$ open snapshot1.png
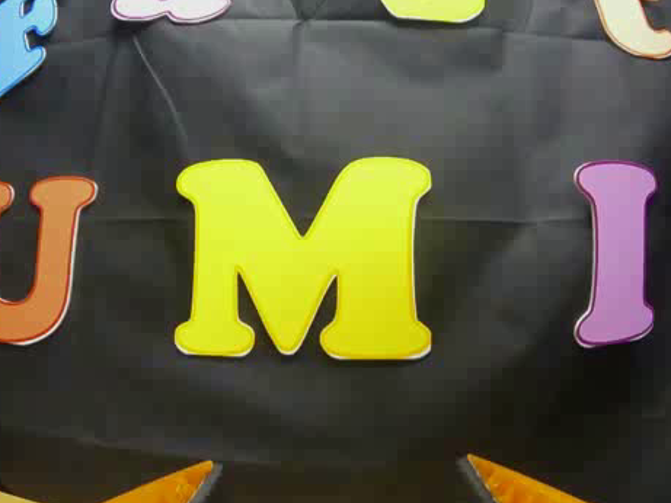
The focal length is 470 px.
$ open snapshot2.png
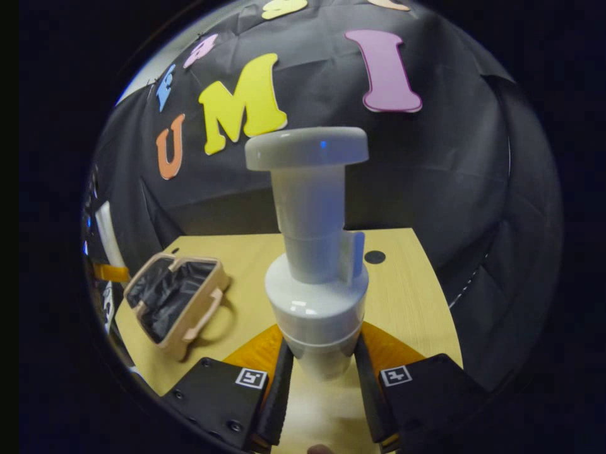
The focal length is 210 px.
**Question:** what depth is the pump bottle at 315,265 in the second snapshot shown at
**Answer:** 0.078 meters.

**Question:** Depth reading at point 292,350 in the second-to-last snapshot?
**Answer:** 0.557 meters.

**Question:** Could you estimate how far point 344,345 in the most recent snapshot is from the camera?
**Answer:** 0.092 meters.

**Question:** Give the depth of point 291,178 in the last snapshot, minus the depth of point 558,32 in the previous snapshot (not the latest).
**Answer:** -0.544 meters.

